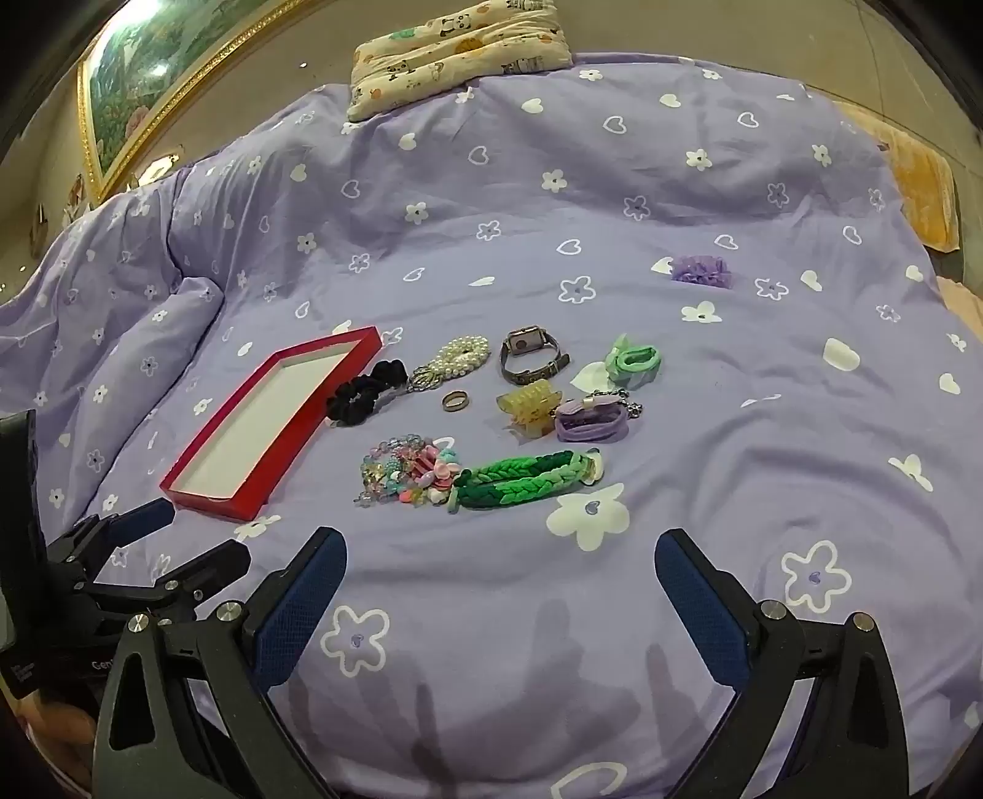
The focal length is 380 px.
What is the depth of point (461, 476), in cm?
22.4
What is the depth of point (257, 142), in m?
0.54
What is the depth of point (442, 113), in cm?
51.9
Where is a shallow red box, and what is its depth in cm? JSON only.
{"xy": [237, 459], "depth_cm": 35.8}
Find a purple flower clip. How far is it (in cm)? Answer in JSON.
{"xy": [708, 270], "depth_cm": 34.7}
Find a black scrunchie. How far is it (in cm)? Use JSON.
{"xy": [353, 403], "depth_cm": 33.6}
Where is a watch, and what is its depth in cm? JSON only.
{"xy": [527, 339], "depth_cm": 35.2}
